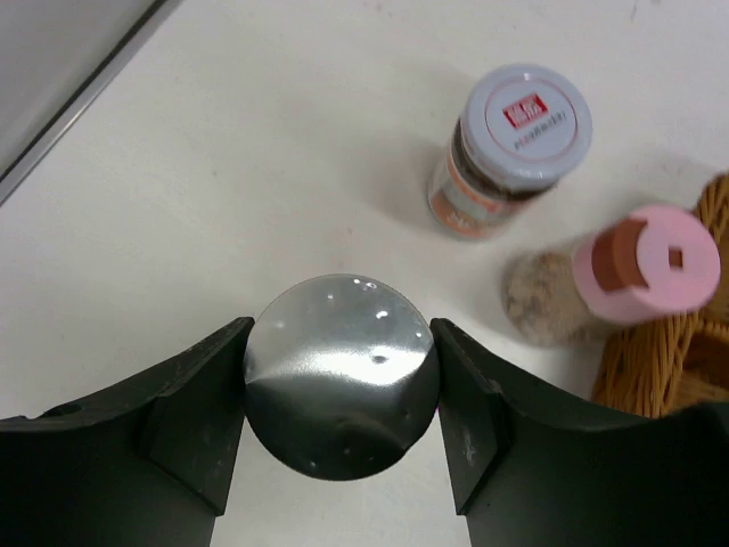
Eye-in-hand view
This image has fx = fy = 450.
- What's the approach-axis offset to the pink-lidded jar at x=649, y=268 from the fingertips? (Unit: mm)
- That'd be 37 mm.
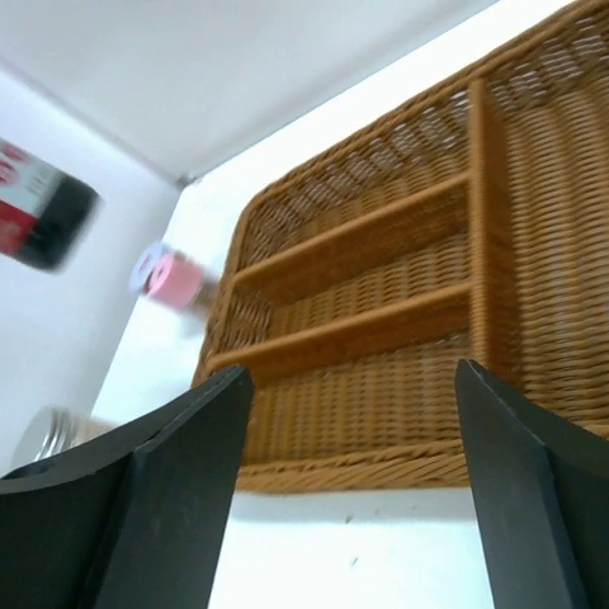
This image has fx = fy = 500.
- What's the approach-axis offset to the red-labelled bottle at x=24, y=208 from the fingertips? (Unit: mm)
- That'd be 181 mm.
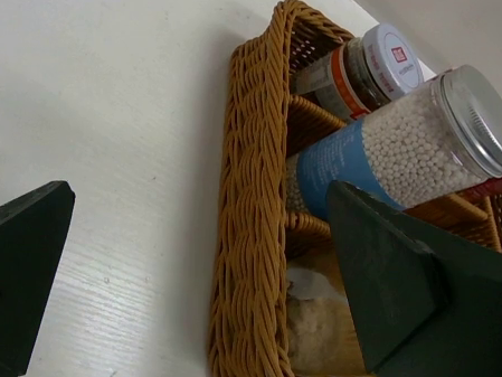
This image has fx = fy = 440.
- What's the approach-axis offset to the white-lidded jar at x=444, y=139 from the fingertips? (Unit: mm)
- That'd be 52 mm.
